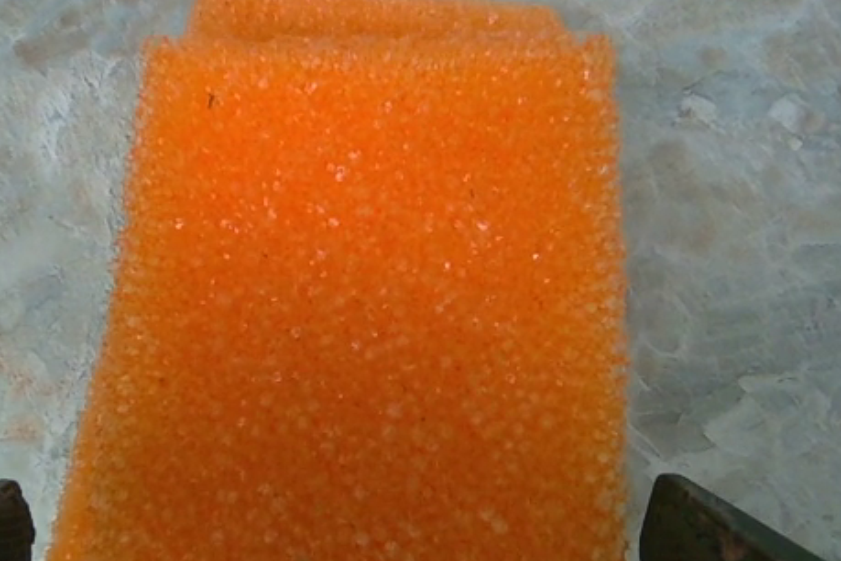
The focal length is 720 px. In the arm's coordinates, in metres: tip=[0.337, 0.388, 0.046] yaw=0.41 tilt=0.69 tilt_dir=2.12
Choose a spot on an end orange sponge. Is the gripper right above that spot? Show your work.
End orange sponge: at (345, 483)
Going straight down, the gripper lands at: (337, 518)
Offset right in the picture ≈ 0.002 m
Offset up in the picture ≈ 0.006 m
Picture right, in the arm's axes = (cos(yaw), sin(yaw)) = (cos(0.41), sin(0.41)) = (0.917, 0.399)
Picture up, in the arm's axes = (-sin(yaw), cos(yaw)) = (-0.399, 0.917)
Move = offset right * picture right + offset up * picture up = 0.002 * (0.917, 0.399) + 0.006 * (-0.399, 0.917) = (-0.001, 0.006) m
New position = tip + move = (0.337, 0.388) + (-0.001, 0.006) = (0.336, 0.394) m
Length of the move = sqrt((-0.001)^2 + 0.006^2) = 0.006 m
Lined up (within 0.02 m)? 0.006 < 0.02, so yes
